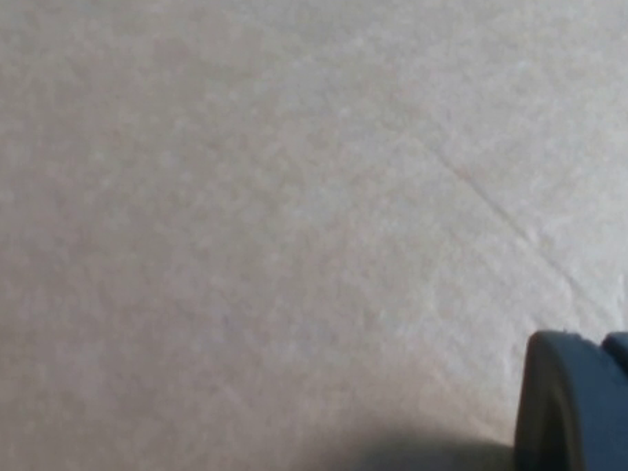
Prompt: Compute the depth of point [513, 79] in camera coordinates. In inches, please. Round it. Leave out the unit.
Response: 7

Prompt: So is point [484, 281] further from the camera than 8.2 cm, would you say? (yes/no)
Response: yes

